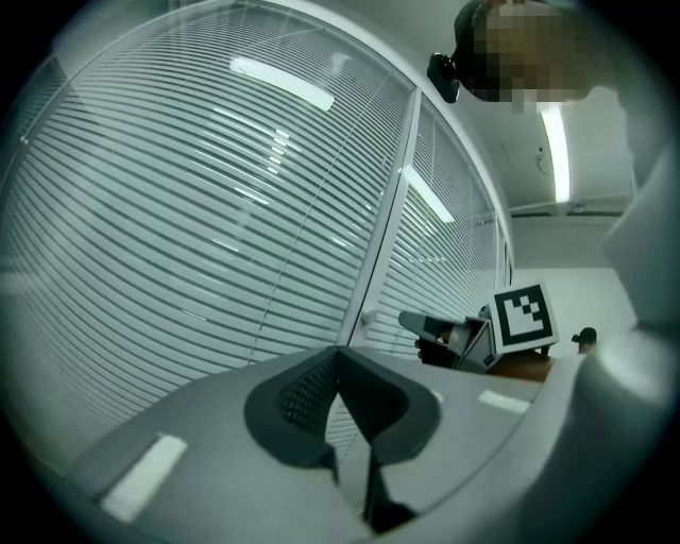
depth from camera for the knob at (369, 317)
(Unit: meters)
0.298 m from the camera.
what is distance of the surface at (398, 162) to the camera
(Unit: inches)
Close to 15.5 in.
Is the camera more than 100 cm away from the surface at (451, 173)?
Nope
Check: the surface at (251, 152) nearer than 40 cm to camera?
Yep
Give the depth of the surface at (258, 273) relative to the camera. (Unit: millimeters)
Somewhere near 244 mm.
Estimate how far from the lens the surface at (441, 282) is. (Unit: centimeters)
That's 51.4 cm.
